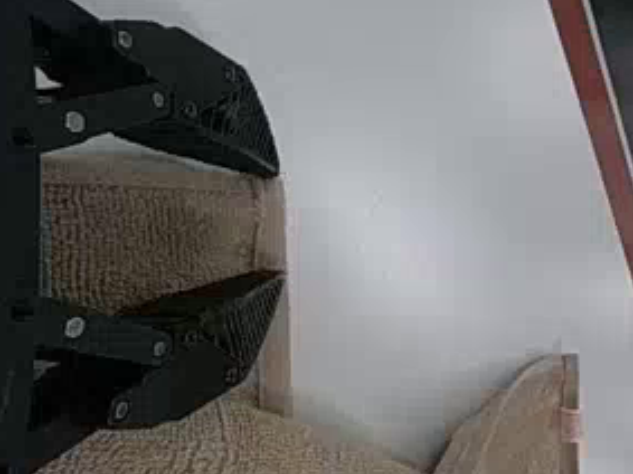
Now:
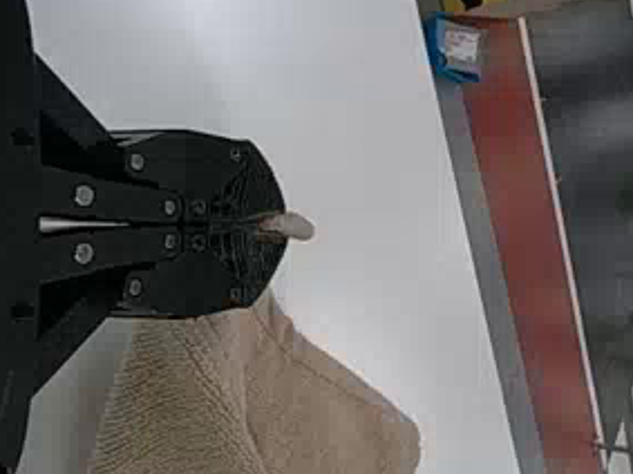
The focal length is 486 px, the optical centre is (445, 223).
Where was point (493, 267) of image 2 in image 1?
hidden
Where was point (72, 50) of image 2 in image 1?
out of view
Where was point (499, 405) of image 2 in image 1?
[575, 106]
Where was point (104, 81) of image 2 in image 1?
out of view
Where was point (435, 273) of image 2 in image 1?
out of view
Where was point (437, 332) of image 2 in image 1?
out of view
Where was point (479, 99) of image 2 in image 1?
out of view
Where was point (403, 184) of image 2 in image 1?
out of view
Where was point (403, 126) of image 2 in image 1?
out of view
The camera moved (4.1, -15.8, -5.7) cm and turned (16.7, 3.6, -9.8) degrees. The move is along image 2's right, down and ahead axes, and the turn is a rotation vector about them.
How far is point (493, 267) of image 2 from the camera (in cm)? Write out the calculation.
Match in image 1: hidden, so can't triangulate
Depth by eye ≈ 227.8 cm
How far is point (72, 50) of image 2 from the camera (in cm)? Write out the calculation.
Match in image 1: out of view, so can't triangulate
Depth by eye ≈ 23.9 cm
